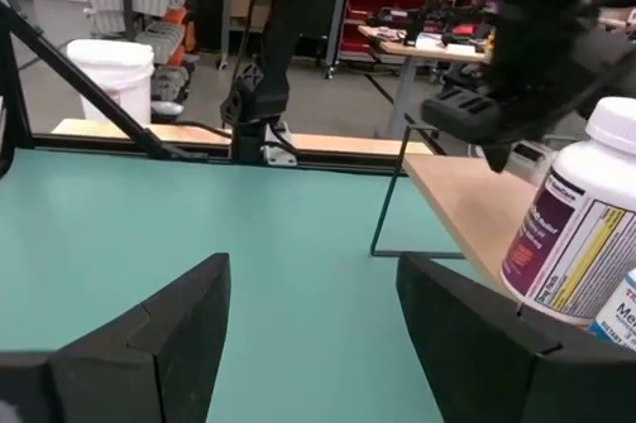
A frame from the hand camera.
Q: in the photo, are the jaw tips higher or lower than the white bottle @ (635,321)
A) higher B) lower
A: A
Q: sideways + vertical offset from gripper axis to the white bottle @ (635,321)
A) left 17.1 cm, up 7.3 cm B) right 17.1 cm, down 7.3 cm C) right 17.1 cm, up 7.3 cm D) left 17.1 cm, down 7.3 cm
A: B
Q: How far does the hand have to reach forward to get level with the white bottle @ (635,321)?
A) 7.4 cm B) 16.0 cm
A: A
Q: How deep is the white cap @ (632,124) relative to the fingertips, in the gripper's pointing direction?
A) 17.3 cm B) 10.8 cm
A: B
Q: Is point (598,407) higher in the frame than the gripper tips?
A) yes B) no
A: B
